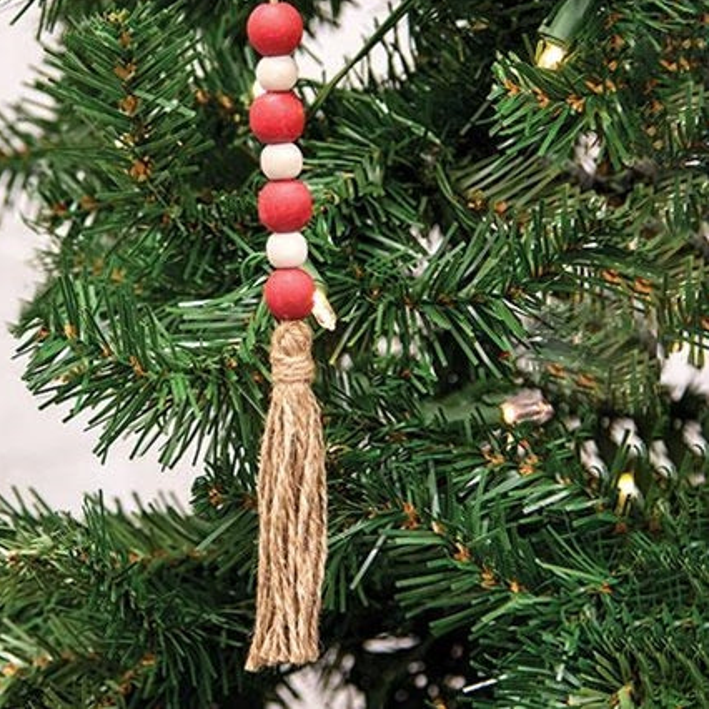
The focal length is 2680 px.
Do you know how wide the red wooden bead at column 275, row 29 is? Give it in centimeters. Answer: 1.7cm, roughly.
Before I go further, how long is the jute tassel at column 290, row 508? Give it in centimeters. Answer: around 10.6cm
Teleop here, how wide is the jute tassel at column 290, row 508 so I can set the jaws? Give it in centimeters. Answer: That'd be about 2.1cm.
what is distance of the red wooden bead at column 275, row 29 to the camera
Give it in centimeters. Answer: Maybe 82.5cm.
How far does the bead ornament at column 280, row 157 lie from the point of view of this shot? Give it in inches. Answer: It's roughly 32.7in from the lens.
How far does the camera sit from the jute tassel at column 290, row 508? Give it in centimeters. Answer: 83.4cm, roughly.
